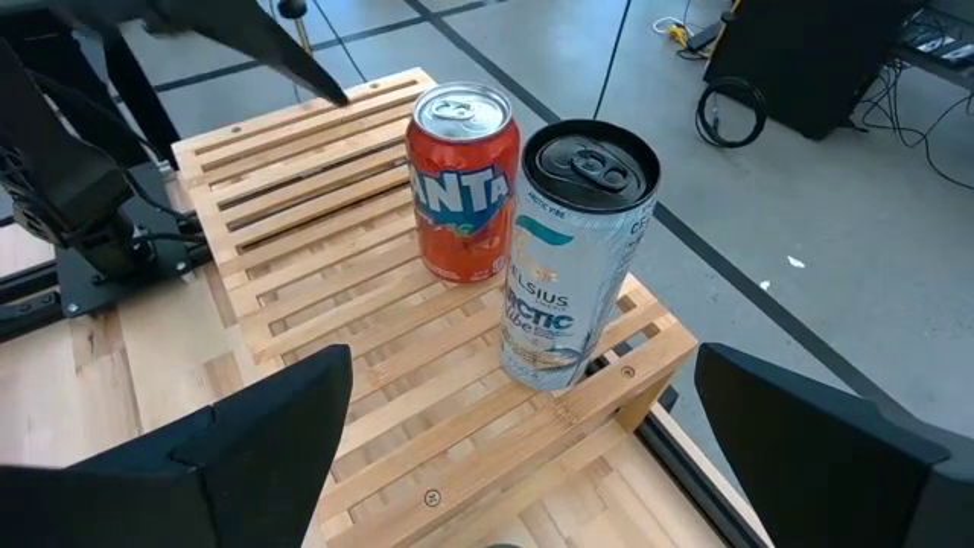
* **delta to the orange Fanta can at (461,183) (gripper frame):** Left 2 cm; up 1 cm; forward 17 cm.
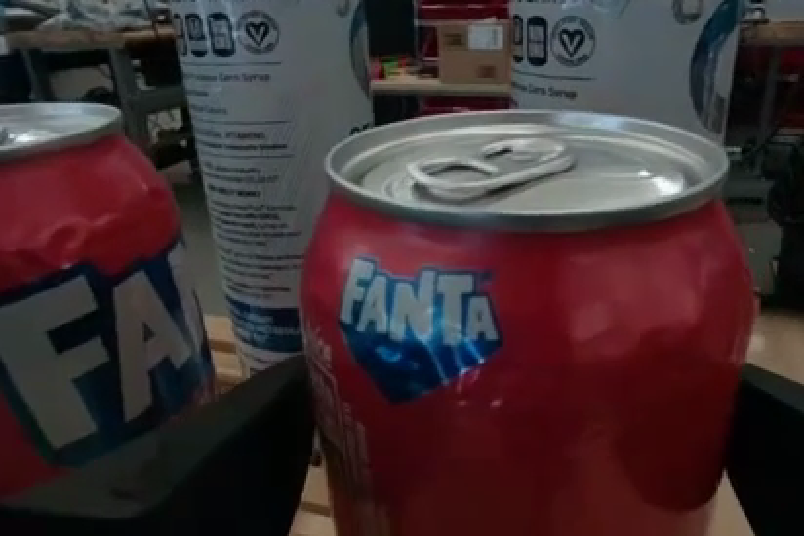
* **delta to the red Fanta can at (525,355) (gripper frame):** Left 0 cm; up 2 cm; back 3 cm.
